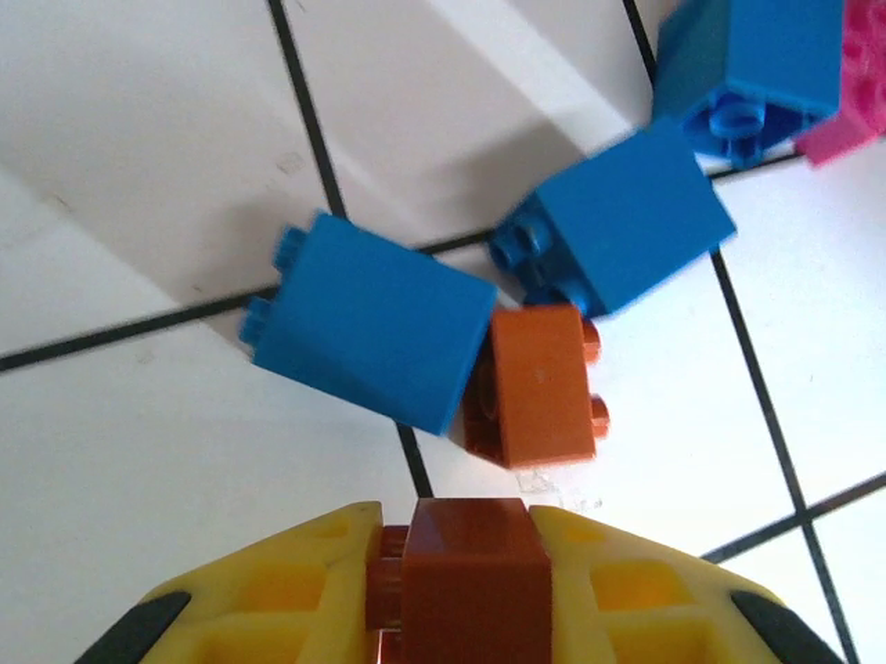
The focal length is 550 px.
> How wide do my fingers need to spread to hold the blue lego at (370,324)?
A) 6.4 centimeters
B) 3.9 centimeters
B
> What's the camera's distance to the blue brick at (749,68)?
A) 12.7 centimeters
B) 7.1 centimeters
A
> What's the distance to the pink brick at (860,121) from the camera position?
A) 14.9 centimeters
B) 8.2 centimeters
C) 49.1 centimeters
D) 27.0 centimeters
A
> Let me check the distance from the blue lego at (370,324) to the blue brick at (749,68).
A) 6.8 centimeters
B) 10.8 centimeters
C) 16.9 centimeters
B
